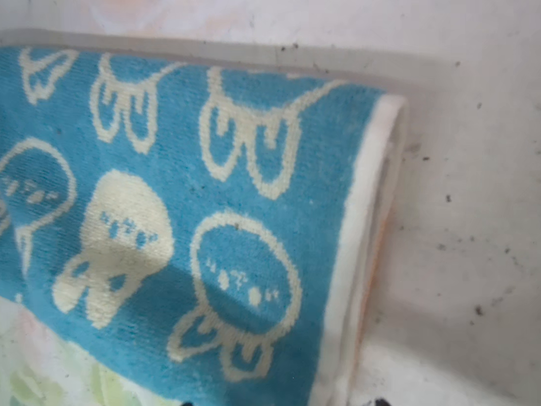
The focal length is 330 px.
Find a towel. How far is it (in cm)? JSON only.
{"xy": [173, 198], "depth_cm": 13.0}
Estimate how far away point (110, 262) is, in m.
0.144
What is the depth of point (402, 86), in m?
0.106
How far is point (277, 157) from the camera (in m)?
0.104
